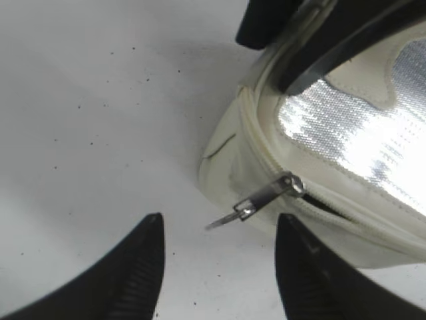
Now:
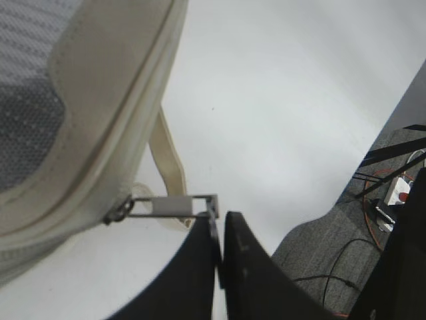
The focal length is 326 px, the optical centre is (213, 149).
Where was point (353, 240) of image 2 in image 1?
out of view
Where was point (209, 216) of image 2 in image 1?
on the gripper
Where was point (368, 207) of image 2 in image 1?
out of view
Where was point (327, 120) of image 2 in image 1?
out of view
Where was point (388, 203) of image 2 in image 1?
out of view
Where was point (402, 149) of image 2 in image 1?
out of view
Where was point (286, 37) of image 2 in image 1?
out of view
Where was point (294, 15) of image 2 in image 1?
out of view
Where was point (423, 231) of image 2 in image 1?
out of view
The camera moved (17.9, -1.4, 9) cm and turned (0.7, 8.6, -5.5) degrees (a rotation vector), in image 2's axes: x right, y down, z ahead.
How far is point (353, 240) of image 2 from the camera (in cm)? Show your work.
Same point in image 1: out of view, so can't triangulate
Depth by eye ≈ 125.2 cm
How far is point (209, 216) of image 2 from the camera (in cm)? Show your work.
Same point in image 1: it moves with the camera, so can't triangulate
Depth by eye ≈ 11.3 cm
